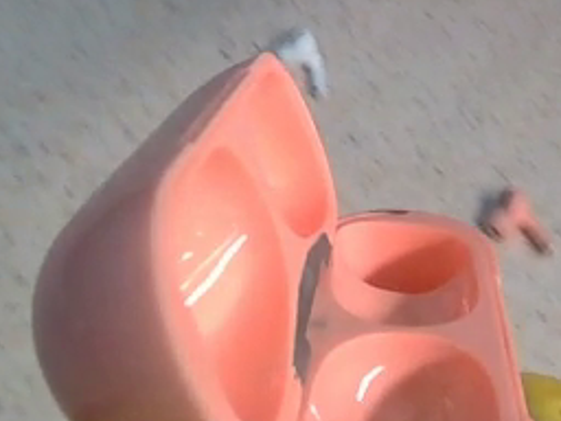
1. Would you say point (112,44) lies more than 90 cm from where the camera is?
(a) No
(b) Yes
(a)
2. How much distance separates the camera from point (395,349)?
(a) 15 cm
(b) 30 cm
(c) 8 cm
(c)
3. How far back from the lens is point (375,121)?
(a) 61 cm
(b) 38 cm
(b)
4. Taking 20 cm as the threshold, is point (476,88) beyond it from the camera?
(a) Yes
(b) No
(a)
5. Now find how far point (112,44) is from point (375,121).
(a) 12 cm
(b) 8 cm
(c) 17 cm
(a)
6. Camera-to-point (478,112) range?
(a) 131 cm
(b) 71 cm
(c) 39 cm
(d) 239 cm
(c)
7. distance from camera to point (432,158)?
(a) 37 cm
(b) 9 cm
(c) 4 cm
(d) 18 cm
(a)
